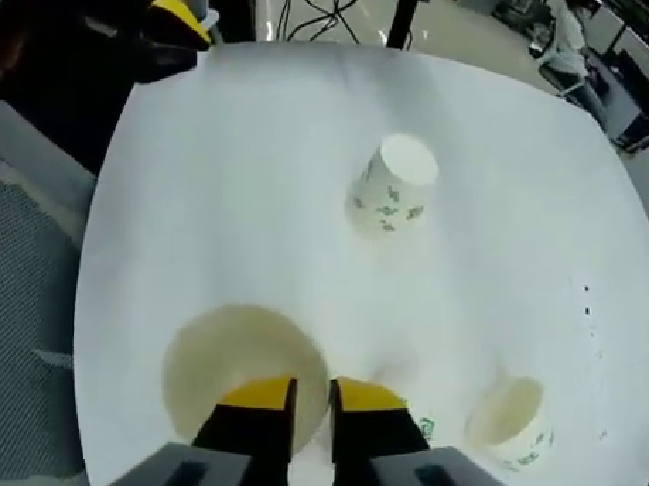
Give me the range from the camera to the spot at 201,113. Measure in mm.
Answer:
Approximately 316 mm
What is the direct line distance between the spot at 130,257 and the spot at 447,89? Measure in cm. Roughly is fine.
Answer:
Approximately 51 cm
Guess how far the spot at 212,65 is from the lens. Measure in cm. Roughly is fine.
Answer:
Approximately 36 cm
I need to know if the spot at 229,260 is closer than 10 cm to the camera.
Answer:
No
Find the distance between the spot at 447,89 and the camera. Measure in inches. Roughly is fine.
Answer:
Approximately 17 in
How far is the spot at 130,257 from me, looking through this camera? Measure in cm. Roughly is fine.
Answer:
Approximately 23 cm
